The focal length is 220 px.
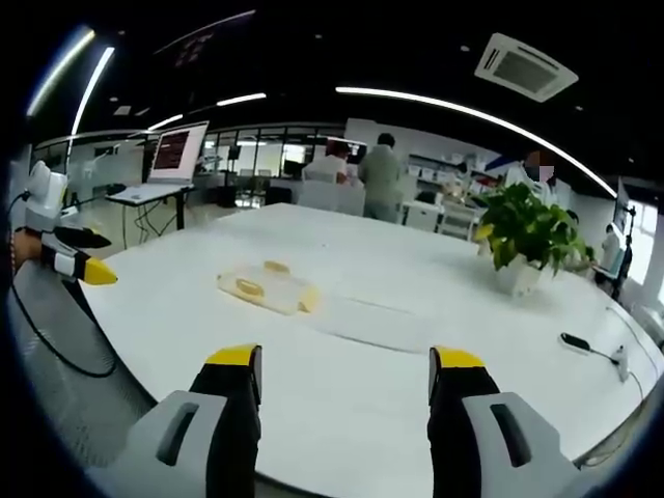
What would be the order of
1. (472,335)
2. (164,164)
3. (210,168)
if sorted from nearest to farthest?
(472,335) → (164,164) → (210,168)

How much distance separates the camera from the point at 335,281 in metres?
0.465

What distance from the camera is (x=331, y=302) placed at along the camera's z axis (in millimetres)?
389

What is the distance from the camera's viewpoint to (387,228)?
1.064 m

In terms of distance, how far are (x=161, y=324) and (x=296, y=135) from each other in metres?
5.833

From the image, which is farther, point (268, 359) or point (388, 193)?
point (388, 193)

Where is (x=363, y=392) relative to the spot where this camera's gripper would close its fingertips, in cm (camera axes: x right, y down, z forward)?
(1.4, 10.6, 8.8)

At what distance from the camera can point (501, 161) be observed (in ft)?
14.233

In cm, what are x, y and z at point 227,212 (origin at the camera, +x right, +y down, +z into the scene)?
(-234.6, -83.8, 406.7)

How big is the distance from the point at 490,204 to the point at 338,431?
641 mm

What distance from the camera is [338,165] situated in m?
2.487

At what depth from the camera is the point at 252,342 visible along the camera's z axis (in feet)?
0.858

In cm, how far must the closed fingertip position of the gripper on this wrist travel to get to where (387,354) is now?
18.4

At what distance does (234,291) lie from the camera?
36.1 cm

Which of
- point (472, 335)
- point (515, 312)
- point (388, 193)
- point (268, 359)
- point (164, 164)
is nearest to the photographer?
point (268, 359)

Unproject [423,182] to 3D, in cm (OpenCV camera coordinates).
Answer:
(200.3, -171.5, 488.8)

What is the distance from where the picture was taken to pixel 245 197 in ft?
15.294

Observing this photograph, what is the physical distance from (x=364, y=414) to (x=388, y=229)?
2.981ft

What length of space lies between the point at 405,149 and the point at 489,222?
5217 mm

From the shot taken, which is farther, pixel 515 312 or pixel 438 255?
pixel 438 255

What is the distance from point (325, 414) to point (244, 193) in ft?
17.429

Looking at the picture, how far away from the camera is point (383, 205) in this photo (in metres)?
2.579

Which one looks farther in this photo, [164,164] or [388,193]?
[388,193]

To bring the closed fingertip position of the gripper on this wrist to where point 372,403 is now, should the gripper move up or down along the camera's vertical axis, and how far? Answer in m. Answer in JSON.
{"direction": "down", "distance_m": 0.112}

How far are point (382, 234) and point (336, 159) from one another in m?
2.002

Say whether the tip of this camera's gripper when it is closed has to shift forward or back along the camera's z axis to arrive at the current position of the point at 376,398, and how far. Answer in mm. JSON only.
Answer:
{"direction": "forward", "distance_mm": 80}

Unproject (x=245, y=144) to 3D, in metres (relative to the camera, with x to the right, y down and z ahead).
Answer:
(-2.548, -2.871, 4.944)
